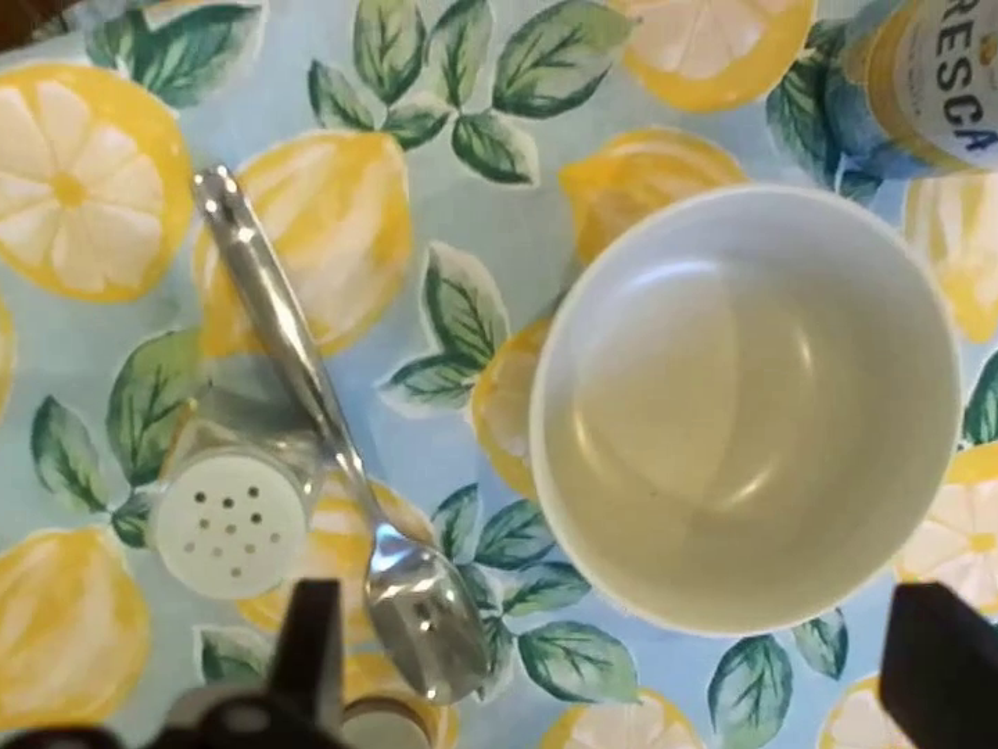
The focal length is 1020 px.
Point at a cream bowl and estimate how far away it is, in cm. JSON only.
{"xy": [743, 418], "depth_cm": 37.9}
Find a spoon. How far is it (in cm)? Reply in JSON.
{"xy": [289, 319], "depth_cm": 35.1}
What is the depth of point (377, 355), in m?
0.364
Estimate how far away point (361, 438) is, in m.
0.370
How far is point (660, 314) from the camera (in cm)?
36.5
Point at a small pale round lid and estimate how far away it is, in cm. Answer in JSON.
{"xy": [387, 731], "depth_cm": 38.8}
